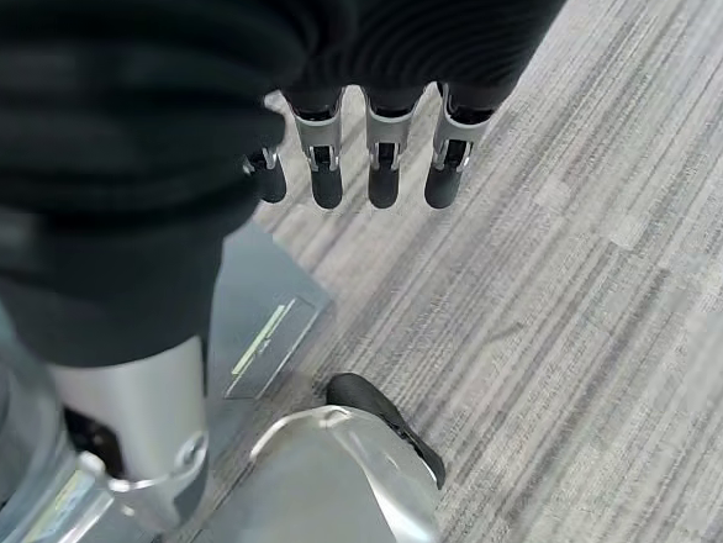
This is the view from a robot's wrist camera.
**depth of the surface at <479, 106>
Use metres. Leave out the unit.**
0.110

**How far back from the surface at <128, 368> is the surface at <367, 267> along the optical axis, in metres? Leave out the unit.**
0.497

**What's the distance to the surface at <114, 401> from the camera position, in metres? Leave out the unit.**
0.064

